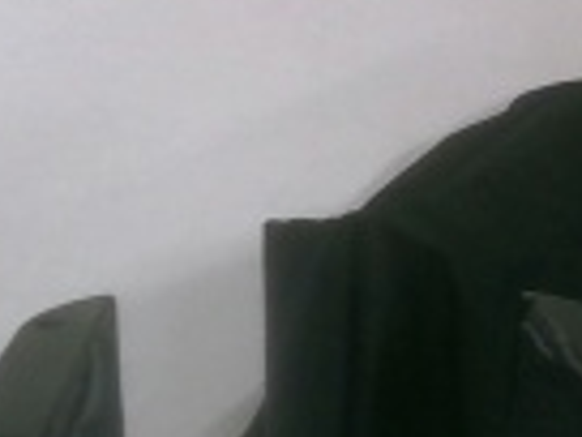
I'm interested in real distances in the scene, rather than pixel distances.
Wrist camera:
<question>Tell me how far it is between the spot at column 455, row 113 and the spot at column 53, row 302. No need to be exact.</question>
<answer>5 inches</answer>
<question>Measured from the camera, is the spot at column 109, row 387 farther than the spot at column 455, row 113? (yes/no)</question>
<answer>No</answer>
<question>I want to know how far the spot at column 357, row 44 is from the camera. No need to be exact.</question>
<answer>10 inches</answer>
<question>How far from the camera would you say the spot at column 203, row 409 is? No need to be exact.</question>
<answer>7 inches</answer>
